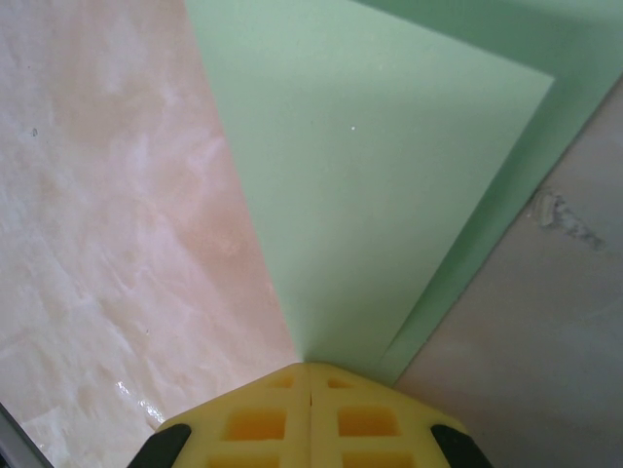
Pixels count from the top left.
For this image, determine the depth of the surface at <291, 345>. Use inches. 3.8 inches
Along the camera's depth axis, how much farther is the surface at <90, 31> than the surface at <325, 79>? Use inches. 1.6 inches
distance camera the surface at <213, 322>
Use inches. 4.3 inches
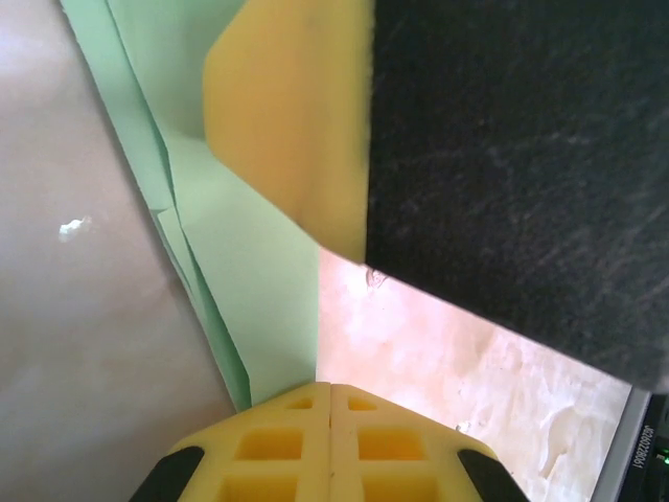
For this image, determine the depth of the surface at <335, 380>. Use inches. 4.0 inches
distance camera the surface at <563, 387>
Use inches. 8.3 inches
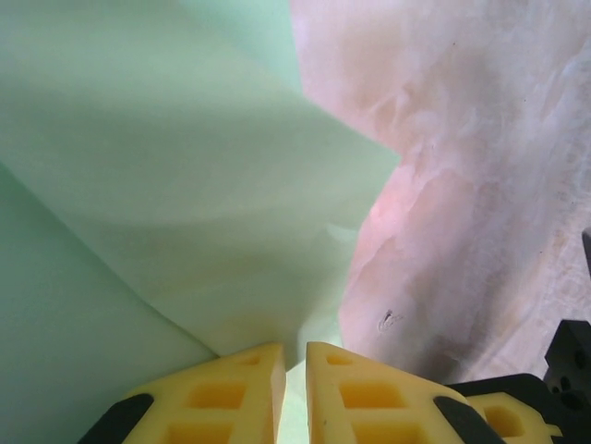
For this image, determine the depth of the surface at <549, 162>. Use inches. 7.2 inches
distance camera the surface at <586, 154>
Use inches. 8.6 inches
